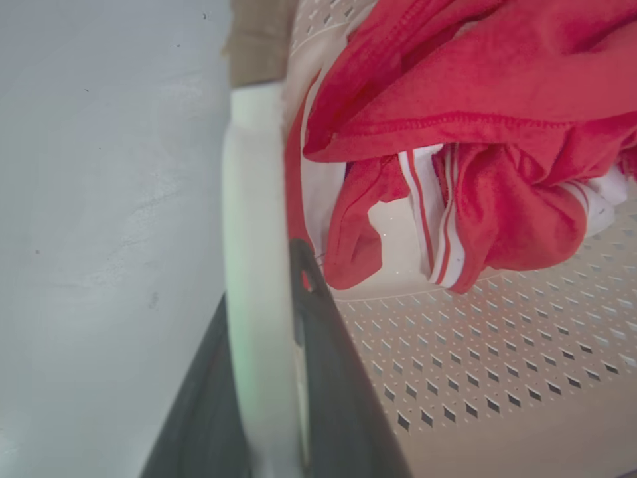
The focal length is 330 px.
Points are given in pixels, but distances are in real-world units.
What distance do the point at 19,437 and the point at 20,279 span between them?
224 millimetres

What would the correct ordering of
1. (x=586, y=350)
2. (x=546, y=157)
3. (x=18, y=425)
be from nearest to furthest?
(x=546, y=157)
(x=586, y=350)
(x=18, y=425)

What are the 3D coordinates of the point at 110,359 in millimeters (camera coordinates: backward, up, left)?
(-320, -127, 217)

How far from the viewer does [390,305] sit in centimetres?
26.0

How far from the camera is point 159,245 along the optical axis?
0.923 ft

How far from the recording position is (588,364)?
222 millimetres

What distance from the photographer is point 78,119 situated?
227 millimetres

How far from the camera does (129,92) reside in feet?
0.75

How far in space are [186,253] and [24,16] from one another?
21.1 cm

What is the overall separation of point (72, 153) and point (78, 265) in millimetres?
103

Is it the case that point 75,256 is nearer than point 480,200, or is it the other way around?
point 480,200

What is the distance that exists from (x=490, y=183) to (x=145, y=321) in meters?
0.32

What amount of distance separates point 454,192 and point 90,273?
308mm

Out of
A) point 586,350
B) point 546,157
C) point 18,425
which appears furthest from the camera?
point 18,425

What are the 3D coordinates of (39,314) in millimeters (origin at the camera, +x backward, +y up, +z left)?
(-284, -74, 268)

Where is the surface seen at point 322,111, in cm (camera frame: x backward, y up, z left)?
(-19.0, 7.5, -0.2)

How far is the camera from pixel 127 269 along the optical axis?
28.5 cm

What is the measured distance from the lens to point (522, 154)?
184 mm

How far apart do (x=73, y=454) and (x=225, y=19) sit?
503 mm

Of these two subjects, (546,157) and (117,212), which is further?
(117,212)

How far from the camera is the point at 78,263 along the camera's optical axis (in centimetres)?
27.3

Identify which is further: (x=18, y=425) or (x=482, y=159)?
(x=18, y=425)

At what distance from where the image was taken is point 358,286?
262 millimetres
